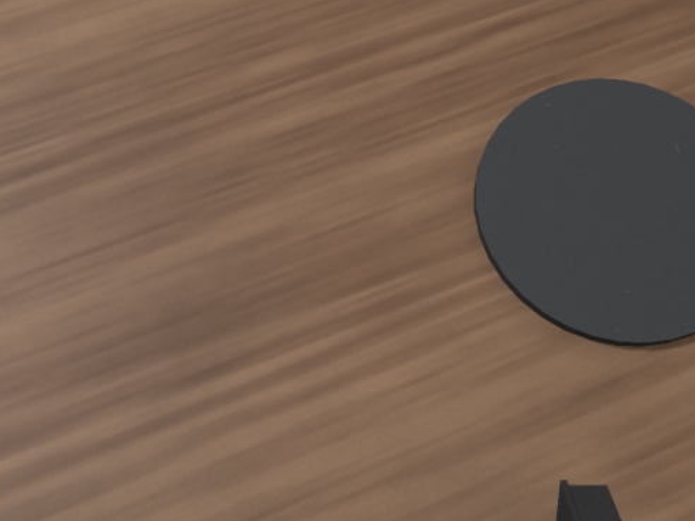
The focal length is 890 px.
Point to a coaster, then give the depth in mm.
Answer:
[619,212], 277 mm

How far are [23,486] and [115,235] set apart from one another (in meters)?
0.077

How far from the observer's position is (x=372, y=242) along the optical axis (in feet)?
0.902

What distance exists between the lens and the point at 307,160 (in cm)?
28.5

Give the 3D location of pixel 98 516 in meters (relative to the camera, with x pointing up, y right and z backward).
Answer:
(-0.069, -0.067, -0.242)

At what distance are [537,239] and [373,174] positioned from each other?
0.181 ft

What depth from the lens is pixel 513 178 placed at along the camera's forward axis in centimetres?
28.0

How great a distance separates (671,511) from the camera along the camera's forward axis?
246mm

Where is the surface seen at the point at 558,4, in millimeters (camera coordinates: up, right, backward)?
(89, 74, -312)

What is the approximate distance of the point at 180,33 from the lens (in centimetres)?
30.2

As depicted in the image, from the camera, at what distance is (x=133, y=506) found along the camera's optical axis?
0.797 ft

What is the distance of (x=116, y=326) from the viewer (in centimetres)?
26.2

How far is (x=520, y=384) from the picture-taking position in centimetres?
25.9

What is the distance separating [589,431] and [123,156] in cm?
16.5
